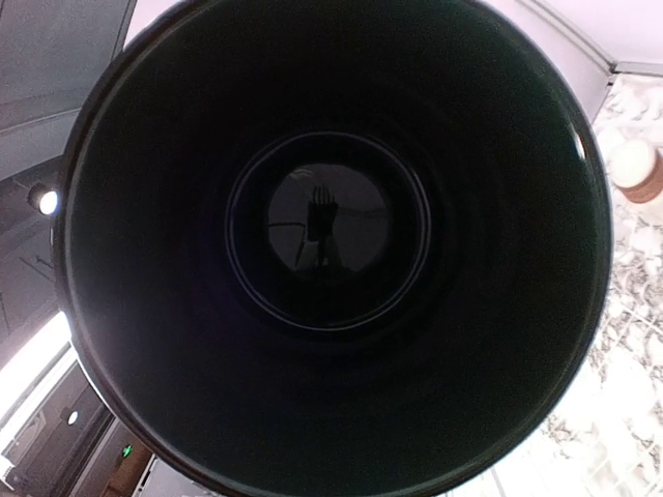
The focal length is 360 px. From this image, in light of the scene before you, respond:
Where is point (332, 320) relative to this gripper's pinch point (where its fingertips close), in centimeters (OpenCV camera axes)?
(0.0, -2.8, 1.5)

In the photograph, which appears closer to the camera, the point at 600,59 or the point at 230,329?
the point at 230,329

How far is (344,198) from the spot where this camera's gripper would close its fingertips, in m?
0.07

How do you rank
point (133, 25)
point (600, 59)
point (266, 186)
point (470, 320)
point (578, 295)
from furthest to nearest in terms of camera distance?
point (133, 25) → point (600, 59) → point (266, 186) → point (470, 320) → point (578, 295)

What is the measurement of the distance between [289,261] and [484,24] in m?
0.10

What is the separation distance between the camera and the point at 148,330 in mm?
61

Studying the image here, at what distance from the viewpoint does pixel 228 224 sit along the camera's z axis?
0.345 ft

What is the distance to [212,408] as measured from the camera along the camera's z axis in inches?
2.37

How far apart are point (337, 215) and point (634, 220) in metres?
0.47

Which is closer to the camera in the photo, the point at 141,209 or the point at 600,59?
the point at 141,209

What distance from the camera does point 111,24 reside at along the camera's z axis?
7.511 ft

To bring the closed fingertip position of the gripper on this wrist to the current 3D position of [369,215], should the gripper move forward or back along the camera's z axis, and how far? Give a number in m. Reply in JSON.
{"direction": "forward", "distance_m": 0.030}

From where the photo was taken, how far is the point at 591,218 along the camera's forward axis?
1.77 inches

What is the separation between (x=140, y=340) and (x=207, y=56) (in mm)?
52

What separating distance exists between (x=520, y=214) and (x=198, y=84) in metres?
0.07

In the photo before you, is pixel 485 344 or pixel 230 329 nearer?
pixel 485 344

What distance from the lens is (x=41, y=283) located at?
2.77 m

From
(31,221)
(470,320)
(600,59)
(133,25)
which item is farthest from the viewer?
(31,221)

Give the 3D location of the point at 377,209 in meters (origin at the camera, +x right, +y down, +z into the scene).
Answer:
(0.019, -0.013, 0.124)

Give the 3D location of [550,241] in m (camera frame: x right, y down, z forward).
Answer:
(0.041, -0.001, 0.056)

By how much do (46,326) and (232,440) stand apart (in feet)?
2.57

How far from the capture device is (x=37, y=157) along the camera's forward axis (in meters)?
2.02

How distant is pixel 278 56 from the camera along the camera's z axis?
62 mm

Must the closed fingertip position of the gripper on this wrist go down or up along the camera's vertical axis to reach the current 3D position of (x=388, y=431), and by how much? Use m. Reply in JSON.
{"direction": "up", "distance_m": 0.016}

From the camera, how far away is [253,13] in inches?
1.85

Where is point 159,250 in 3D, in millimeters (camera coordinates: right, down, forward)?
(-36, 1, 72)

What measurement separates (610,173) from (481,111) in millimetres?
379
